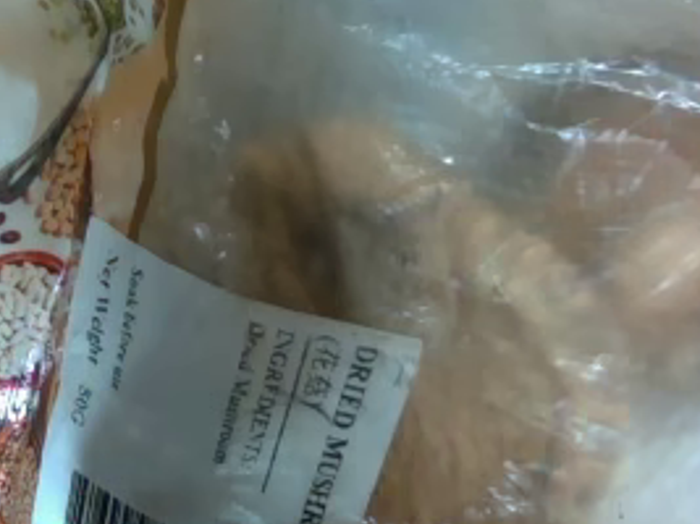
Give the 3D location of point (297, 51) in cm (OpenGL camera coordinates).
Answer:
(-0.7, 2.7, -11.0)

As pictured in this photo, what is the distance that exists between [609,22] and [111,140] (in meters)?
0.064

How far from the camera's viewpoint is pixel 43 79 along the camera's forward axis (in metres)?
0.109

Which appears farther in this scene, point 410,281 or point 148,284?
point 410,281

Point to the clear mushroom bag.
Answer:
(473, 252)

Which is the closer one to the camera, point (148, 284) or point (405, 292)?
point (148, 284)

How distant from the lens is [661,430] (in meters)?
0.125

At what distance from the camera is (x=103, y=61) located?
0.107 meters

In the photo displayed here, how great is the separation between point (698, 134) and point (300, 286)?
0.055 meters

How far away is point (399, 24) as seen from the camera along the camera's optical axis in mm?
111

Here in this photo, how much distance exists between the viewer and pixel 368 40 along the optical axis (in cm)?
11.1

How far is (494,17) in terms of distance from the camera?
112 mm

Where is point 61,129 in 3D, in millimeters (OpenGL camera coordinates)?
(-38, 18, -108)

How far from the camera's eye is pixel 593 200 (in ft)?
0.387

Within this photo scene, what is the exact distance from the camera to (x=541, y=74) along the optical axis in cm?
11.5

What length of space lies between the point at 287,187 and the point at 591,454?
2.21 inches

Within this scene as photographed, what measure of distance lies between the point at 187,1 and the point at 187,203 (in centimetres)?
2.6
